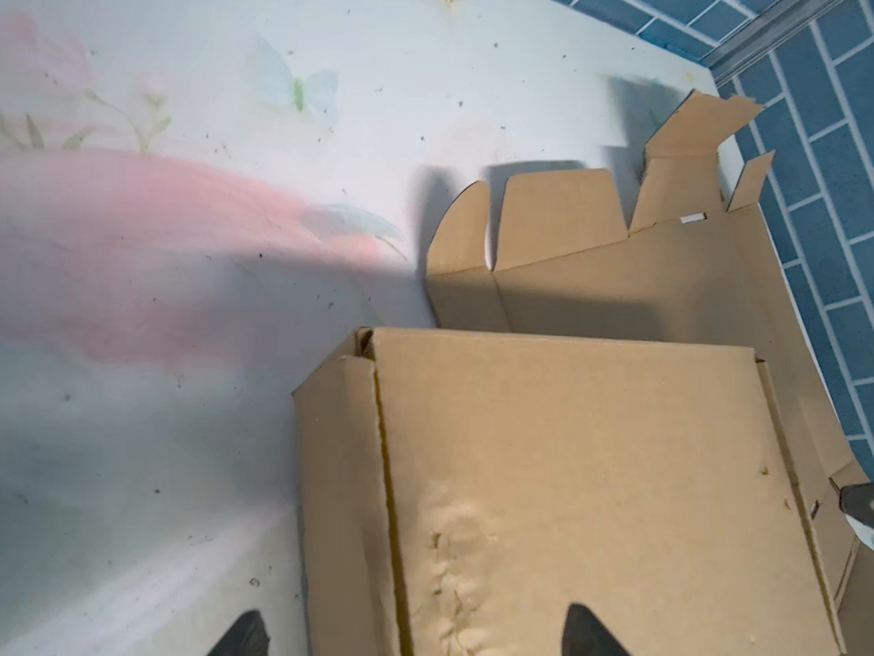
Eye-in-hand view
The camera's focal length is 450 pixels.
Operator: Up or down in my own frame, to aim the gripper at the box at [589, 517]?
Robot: down
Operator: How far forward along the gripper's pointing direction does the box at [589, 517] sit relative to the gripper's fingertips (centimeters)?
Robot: 6.2 cm
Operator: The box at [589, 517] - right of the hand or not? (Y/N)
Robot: Y
